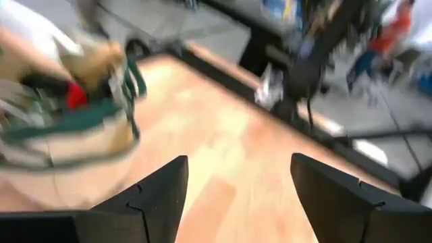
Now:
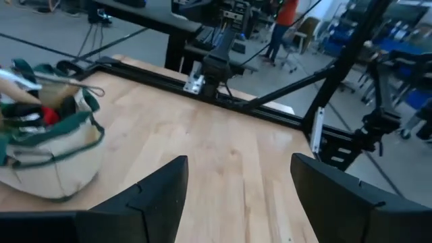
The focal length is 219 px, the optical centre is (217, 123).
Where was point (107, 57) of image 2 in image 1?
[180, 41]
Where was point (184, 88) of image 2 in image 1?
[255, 95]
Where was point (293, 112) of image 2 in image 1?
[386, 162]
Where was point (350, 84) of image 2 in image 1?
out of view
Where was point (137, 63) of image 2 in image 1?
[209, 53]
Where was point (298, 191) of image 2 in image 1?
on the gripper
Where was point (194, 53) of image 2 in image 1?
[276, 59]
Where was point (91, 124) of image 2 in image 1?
[126, 120]
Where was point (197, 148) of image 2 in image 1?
[255, 180]
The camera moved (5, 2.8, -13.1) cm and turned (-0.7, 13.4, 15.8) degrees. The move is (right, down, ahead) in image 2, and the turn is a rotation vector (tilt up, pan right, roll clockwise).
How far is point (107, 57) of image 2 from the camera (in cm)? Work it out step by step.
Same point in image 1: (180, 41)
Lens distortion: small
Without the rotation = (180, 41) rotated by (0.7, -13.4, -15.8) degrees = (100, 53)
Parallax in x = 100 − 107 = -7 px, too small to triangulate
Estimated depth ≈ 74.5 cm
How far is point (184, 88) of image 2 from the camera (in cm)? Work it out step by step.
Same point in image 1: (255, 95)
Lens distortion: small
Without the rotation = (255, 95) rotated by (0.7, -13.4, -15.8) degrees = (195, 90)
Parallax in x = 195 − 184 = 11 px
Pixels from centre = 195 − 217 = -22 px
Depth = (focal length × move right − pixels from centre × move ahead) / parallax = (219 × 5 − (-22) × (-13.1)) / 11 = (1095 − 288.2) / 11 = 806.8 / 11 = 73.3 cm
